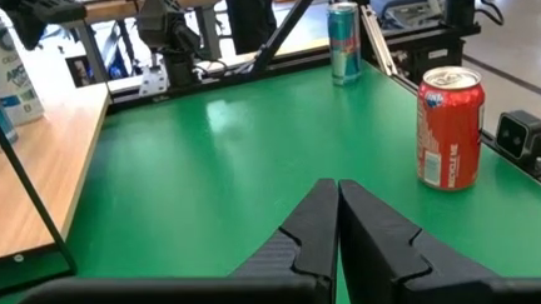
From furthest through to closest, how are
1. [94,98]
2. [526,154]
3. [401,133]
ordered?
[94,98] → [401,133] → [526,154]

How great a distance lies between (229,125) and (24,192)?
0.284 metres

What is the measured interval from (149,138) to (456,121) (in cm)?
45.3

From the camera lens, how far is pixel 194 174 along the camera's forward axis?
53.9 centimetres

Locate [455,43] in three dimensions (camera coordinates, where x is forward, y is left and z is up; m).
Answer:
(0.836, -0.399, 0.235)

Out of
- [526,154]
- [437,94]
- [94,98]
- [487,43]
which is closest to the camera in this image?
[437,94]

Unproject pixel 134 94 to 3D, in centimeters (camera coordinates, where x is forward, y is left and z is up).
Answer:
(76.0, 24.9, 10.7)

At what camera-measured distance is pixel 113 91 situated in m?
0.785

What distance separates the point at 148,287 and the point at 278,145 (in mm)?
533

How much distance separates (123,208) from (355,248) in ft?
1.516

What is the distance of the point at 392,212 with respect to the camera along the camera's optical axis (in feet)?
0.272

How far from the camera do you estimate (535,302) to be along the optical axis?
35 millimetres

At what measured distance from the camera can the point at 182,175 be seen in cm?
54.1

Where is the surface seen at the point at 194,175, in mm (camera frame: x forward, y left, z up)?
(536, 97, -30)

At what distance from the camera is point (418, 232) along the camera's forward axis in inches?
2.87

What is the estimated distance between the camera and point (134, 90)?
0.778 meters

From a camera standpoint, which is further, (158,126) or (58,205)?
(158,126)

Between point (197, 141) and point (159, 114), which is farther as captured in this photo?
point (159, 114)

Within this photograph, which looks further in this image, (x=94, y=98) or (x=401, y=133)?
(x=94, y=98)

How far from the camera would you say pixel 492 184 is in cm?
42.8

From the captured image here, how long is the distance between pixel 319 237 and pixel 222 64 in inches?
29.78

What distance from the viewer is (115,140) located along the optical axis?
65.2 centimetres

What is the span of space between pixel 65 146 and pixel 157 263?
0.803 ft
